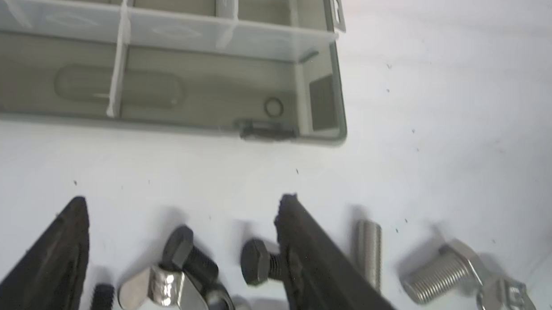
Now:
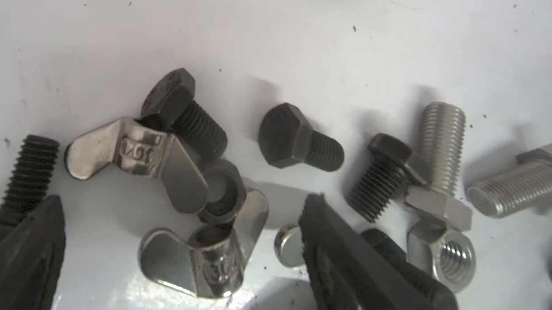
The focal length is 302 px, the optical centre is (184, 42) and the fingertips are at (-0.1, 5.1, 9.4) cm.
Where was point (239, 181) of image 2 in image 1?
[229, 301]
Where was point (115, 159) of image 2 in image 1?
[149, 295]
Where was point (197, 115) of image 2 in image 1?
[196, 257]
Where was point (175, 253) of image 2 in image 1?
out of view
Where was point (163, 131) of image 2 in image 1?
[177, 271]
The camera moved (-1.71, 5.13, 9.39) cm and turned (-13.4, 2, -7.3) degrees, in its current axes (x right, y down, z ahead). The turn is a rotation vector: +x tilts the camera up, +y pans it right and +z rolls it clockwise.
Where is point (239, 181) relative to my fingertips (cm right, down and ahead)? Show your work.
Same point in image 1: (229, 301)
Lens distortion: small
Without the rotation = (229, 301) rotated by (13.4, -2, 7.3) degrees = (188, 199)
Shift in x = 188 − 239 = -51 px
Pixels from centre = 188 − 184 = 4 px
Depth = (focal length × move right − pixels from centre × move ahead) ÷ shift = (302 × (-1.71) − 4 × 9.39) ÷ (-51) = (-516.42 − 37.56) ÷ (-51) = -553.98 ÷ (-51) = 10.9 cm
Right of the camera ≈ 2.0 cm
Down from the camera ≈ 4.7 cm
From the fingertips = (right, down, depth) − fingertips = (2.0, 4.7, 10.9) − (-0.1, 5.1, 9.4) = (2.1, -0.4, 1.5) cm
If I closed now, would that point be between the fingertips? maybe
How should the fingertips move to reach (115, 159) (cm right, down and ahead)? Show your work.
Same point in image 1: (149, 295)
Lens distortion: small, but non-square pixels can throw off triangulation
Estimated depth ≈ 11.1 cm
Right of the camera ≈ -2.5 cm
Down from the camera ≈ 4.0 cm
From the fingertips = (right, down, depth) − fingertips = (-2.5, 4.0, 11.1) − (-0.1, 5.1, 9.4) = (-2.4, -1.1, 1.7) cm
If I closed now, would that point be between the fingertips? no
